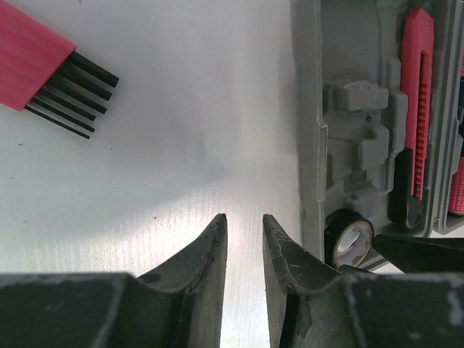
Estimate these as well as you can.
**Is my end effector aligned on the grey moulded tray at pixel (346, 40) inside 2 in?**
No.

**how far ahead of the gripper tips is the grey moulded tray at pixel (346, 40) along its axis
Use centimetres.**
In the gripper's forward direction, the gap from the tips to the grey moulded tray at pixel (346, 40) measures 10.7 cm.

